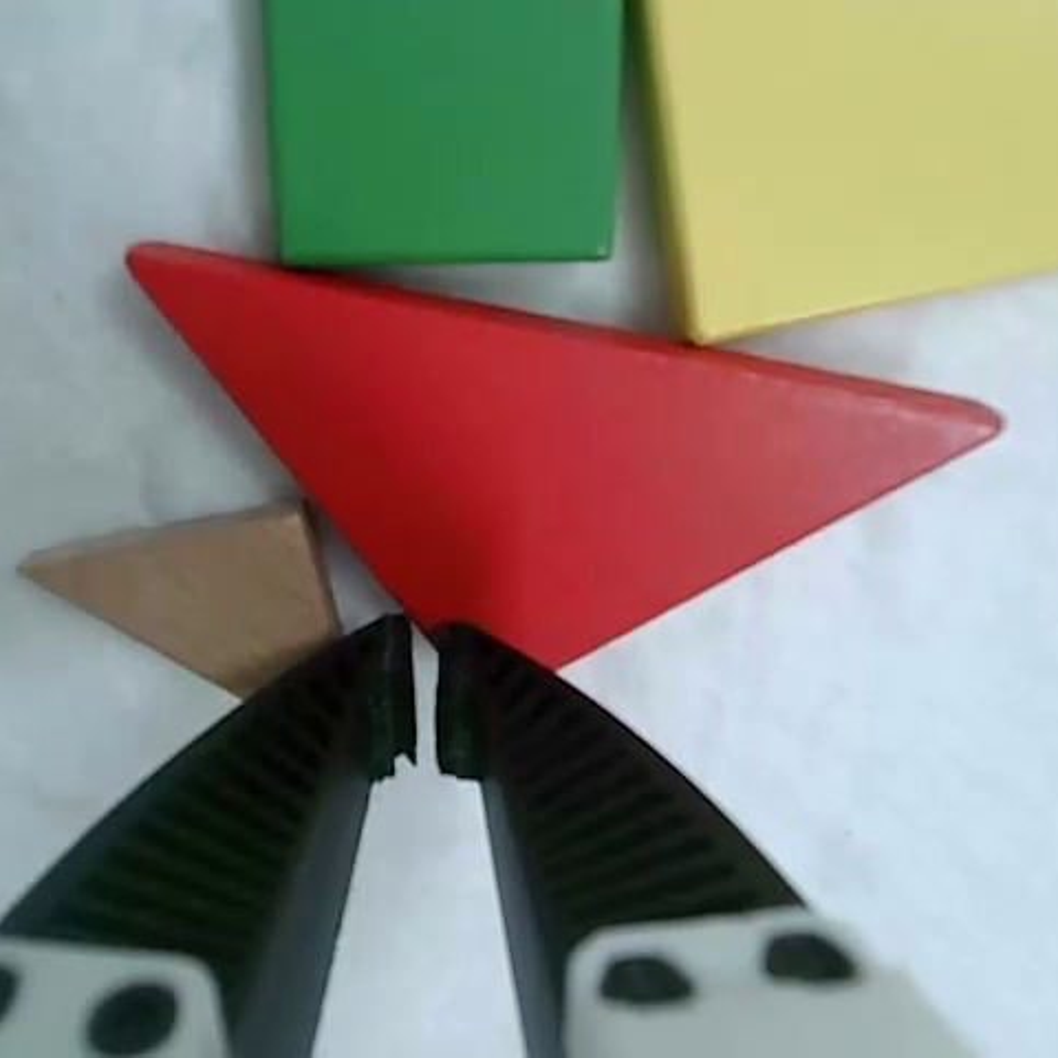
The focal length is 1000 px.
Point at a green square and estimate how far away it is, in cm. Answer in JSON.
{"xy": [437, 122], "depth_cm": 9.5}
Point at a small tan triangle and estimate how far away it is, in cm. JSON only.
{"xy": [203, 587], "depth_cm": 12.0}
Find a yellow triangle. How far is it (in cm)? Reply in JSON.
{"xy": [854, 144], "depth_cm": 9.5}
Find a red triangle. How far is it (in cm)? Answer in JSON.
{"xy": [545, 474], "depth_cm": 10.9}
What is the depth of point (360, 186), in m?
0.10
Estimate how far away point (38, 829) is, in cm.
13.7
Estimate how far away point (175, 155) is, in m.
0.11
